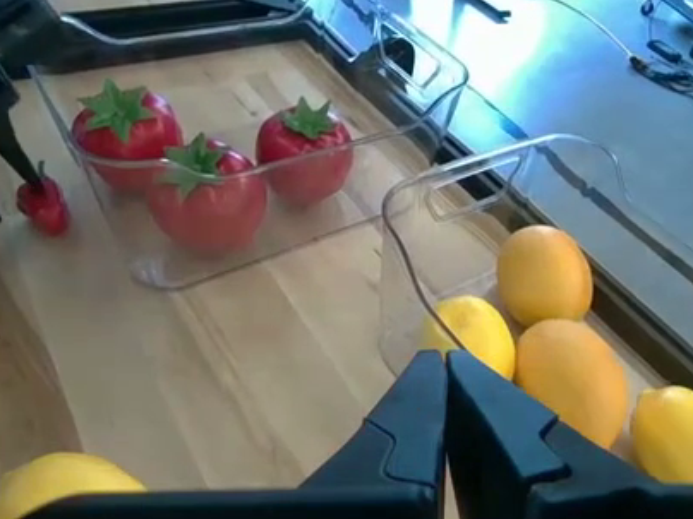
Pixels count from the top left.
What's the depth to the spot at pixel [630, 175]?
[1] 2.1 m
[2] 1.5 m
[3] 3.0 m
[1] 2.1 m

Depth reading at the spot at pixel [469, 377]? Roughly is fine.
0.1 m.

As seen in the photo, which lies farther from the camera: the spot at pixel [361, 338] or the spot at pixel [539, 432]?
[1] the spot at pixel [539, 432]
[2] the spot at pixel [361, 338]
[2] the spot at pixel [361, 338]

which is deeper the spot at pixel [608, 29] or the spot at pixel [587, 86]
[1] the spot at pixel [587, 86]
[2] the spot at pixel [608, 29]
[2] the spot at pixel [608, 29]

